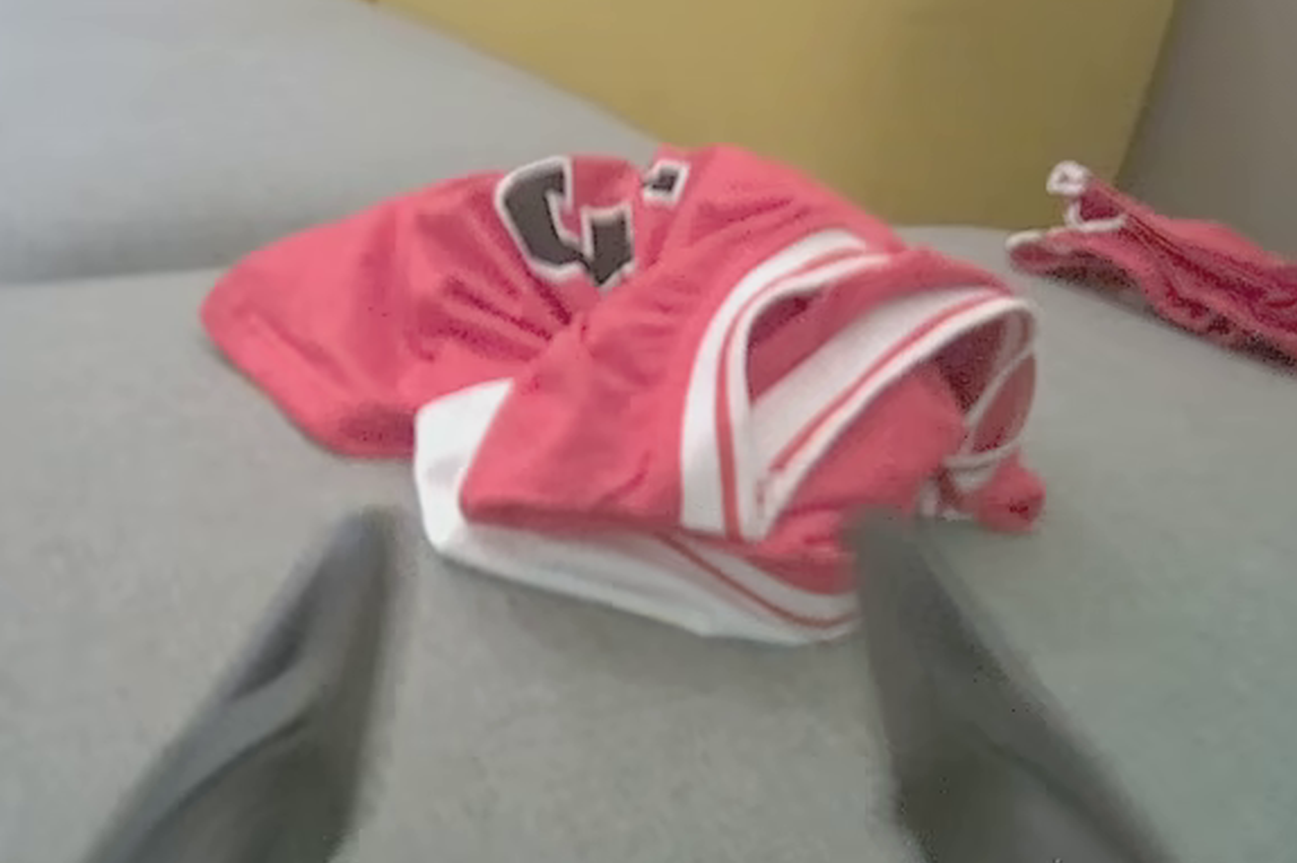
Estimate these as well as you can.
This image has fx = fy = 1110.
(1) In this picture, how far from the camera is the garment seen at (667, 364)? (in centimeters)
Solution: 26.2 cm from the camera.
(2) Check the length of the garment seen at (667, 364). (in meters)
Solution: around 0.268 m
